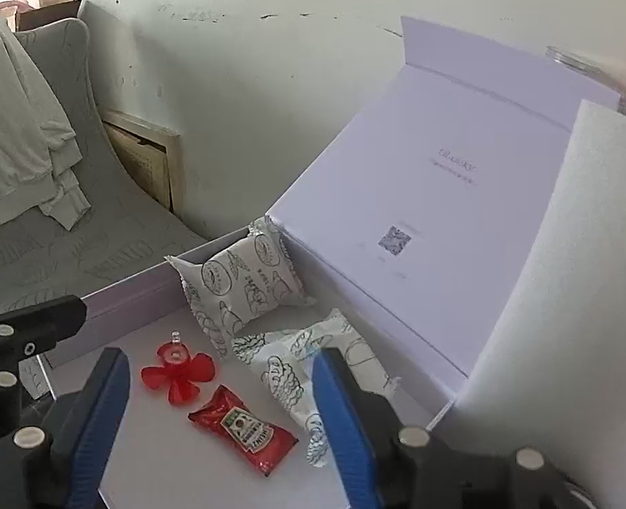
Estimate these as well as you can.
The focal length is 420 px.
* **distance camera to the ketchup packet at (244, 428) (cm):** 26.2
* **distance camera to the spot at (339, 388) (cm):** 10.3
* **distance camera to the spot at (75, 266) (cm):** 72.6
